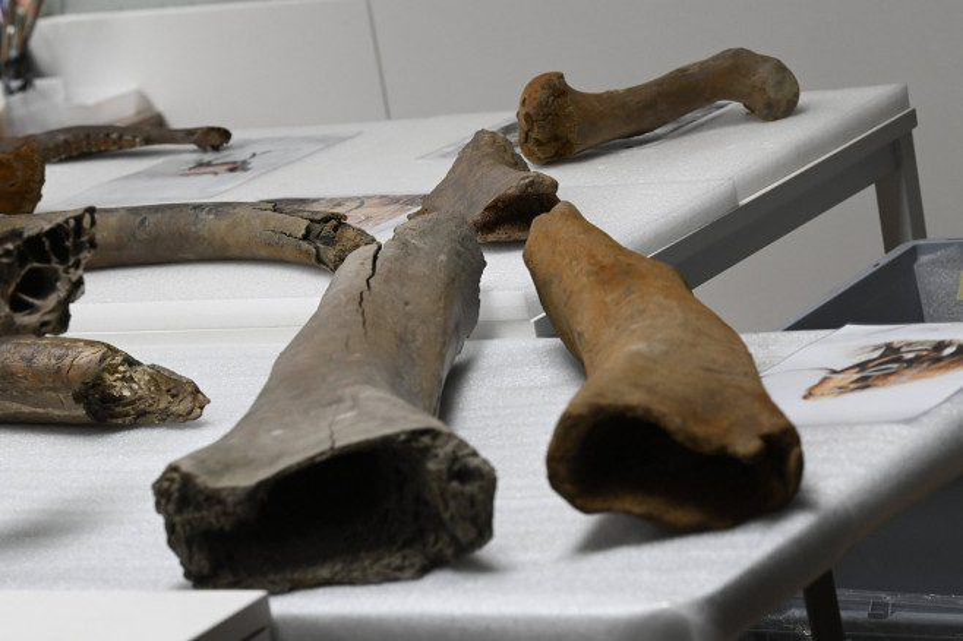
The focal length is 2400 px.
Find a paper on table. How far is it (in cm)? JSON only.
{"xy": [204, 170], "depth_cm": 218.2}
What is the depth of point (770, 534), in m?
1.179
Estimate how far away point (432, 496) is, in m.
1.202
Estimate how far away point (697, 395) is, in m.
1.190
